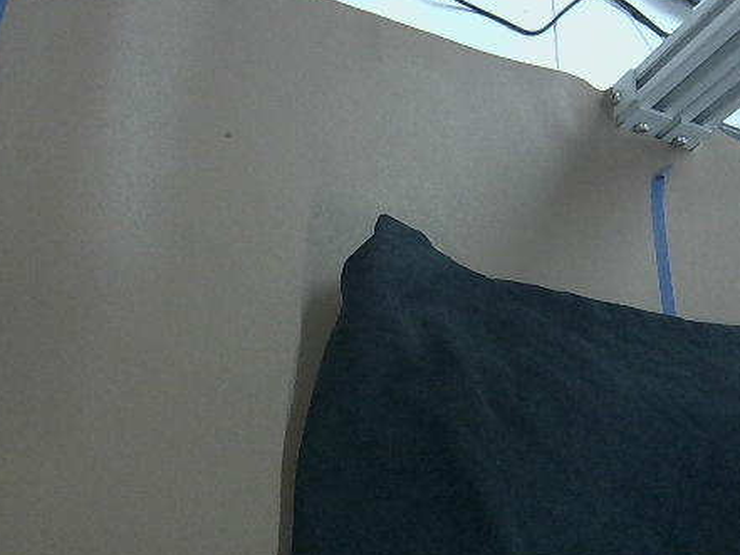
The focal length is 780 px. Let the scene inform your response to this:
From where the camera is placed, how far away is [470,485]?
0.363 metres

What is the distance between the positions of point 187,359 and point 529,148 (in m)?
0.254

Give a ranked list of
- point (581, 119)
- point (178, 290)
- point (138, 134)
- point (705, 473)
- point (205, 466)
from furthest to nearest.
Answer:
point (581, 119)
point (705, 473)
point (138, 134)
point (178, 290)
point (205, 466)

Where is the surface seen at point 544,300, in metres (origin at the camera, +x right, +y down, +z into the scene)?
(0.098, 0.013, 0.437)

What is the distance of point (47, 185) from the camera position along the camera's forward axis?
357 mm

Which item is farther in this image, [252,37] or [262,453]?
[252,37]

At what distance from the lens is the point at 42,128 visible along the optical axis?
0.368 m

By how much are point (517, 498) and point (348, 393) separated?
0.327 feet

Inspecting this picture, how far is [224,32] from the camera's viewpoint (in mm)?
432

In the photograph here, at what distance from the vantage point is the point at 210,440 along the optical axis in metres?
0.337

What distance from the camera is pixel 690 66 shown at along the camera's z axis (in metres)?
0.468

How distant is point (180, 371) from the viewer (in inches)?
13.58

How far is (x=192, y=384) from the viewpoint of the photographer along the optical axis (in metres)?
0.345

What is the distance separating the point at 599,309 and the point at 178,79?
0.863ft

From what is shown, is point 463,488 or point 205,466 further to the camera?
point 463,488

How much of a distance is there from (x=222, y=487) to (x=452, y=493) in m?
0.106

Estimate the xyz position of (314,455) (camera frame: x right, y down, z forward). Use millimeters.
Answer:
(-25, 80, 346)

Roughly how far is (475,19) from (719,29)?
0.273m

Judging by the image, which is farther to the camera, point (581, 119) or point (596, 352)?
point (581, 119)

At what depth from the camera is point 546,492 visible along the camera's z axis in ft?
1.259

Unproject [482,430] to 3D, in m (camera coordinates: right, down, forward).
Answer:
(0.055, 0.075, 0.379)

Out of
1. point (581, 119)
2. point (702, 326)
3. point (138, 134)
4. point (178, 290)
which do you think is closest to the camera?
point (178, 290)

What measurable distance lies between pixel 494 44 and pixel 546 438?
397mm
